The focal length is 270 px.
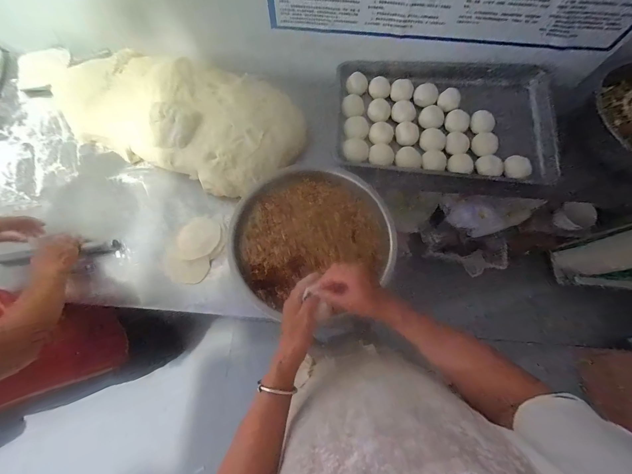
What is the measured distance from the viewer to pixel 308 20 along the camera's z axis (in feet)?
2.400

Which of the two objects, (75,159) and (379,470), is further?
(75,159)

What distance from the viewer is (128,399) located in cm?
122.6

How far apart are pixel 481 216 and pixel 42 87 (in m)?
1.492

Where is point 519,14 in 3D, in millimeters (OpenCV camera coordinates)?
(539, -588, 702)

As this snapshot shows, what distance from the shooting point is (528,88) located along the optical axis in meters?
0.799

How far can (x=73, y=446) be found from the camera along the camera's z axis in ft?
3.991

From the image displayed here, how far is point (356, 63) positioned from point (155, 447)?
6.048 feet

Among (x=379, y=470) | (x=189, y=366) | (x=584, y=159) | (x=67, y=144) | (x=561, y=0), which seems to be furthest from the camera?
(x=189, y=366)

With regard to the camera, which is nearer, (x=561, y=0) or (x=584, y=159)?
(x=561, y=0)

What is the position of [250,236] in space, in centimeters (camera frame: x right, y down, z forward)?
(-15.9, 0.0, 64.5)

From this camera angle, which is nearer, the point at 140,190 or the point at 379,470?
the point at 379,470

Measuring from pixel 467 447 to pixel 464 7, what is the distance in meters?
0.950

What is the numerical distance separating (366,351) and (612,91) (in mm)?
1011

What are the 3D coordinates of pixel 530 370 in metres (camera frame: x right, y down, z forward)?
(0.936, 0.582, 1.155)

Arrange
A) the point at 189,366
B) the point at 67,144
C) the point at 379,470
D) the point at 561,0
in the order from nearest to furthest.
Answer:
the point at 379,470 < the point at 561,0 < the point at 67,144 < the point at 189,366

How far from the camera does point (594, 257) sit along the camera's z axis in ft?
3.617

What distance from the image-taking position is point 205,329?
1.259m

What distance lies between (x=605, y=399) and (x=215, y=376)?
5.244 ft

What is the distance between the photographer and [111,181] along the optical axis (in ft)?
2.532

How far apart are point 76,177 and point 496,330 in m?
1.688

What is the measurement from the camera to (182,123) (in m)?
0.700

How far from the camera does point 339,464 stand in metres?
0.250
